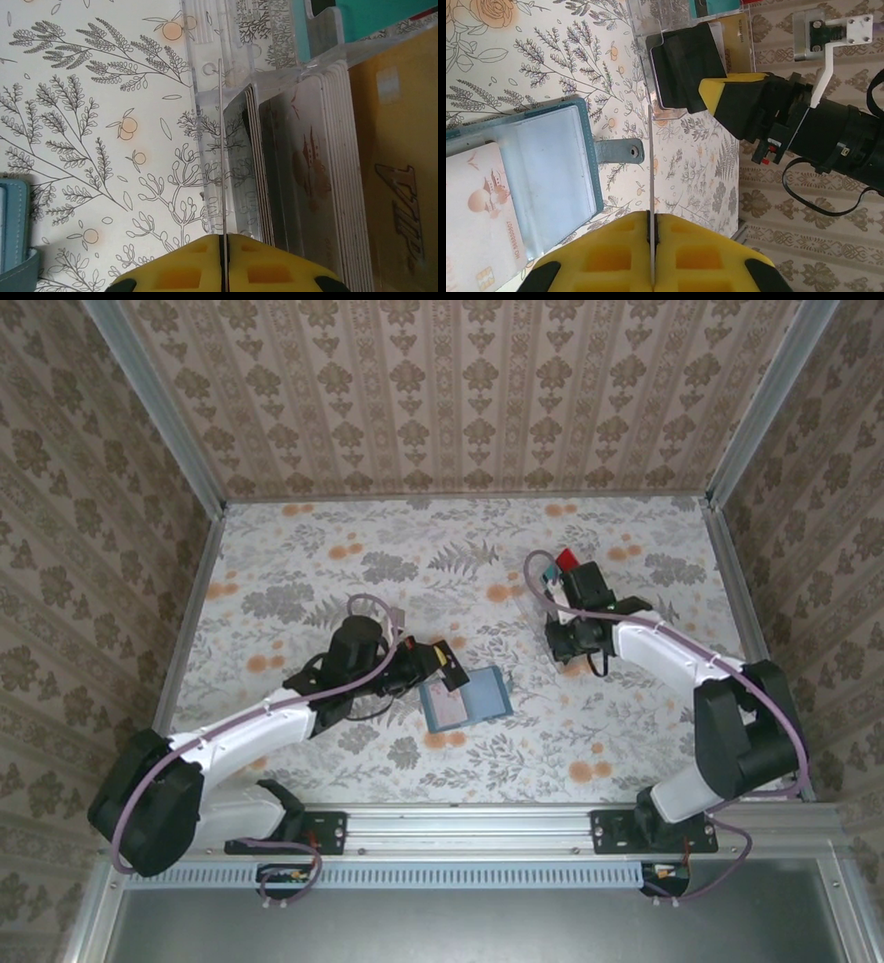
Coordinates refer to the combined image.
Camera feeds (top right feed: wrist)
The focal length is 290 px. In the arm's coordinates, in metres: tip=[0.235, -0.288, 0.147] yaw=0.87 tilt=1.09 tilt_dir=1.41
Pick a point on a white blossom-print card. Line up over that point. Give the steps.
White blossom-print card: pixel (456, 217)
Spot straight below the gripper: (464, 190)
Gap right in the picture ≈ -0.003 m
Gap up in the picture ≈ -0.014 m
Picture right, in the arm's axes = (cos(yaw), sin(yaw)) = (cos(0.87), sin(0.87)) = (0.645, 0.764)
Picture up, in the arm's axes = (-sin(yaw), cos(yaw)) = (-0.764, 0.645)
Move = gap right × picture right + gap up × picture up = -0.003 × (0.645, 0.764) + (-0.014) × (-0.764, 0.645) = (0.009, -0.011) m
New position = tip + move = (0.235, -0.288) + (0.009, -0.011) = (0.244, -0.299) m
Distance to move = √(0.009² + (-0.011)²) = 0.014 m
Lined up before moving (within 0.02 m)? 0.014 < 0.02, so yes
